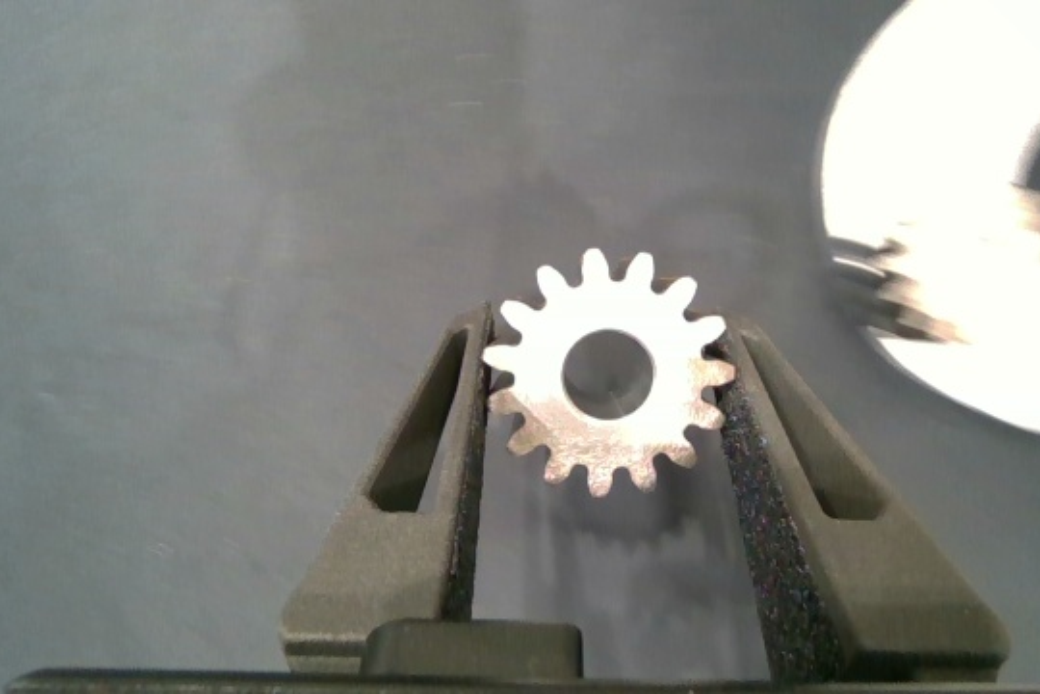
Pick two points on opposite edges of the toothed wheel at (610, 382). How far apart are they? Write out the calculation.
True size ≈ 3.7 cm
Edge pixels: (593, 249), (622, 467)
Size in pixels = sqrt((622 - 593)^2 + (467 - 249)^2) = 220 px
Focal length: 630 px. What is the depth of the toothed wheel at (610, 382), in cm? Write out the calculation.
Distance = focal length * true size / size in pixels = 630 * 3.7 / 220 = 10.6 cm
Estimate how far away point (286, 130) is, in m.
0.186
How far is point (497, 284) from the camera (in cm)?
18.9
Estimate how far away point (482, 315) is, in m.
0.111
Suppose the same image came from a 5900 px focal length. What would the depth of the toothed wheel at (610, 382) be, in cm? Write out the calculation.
Distance = focal length * true size / size in pixels = 5900 * 3.7 / 220 = 99.2 cm
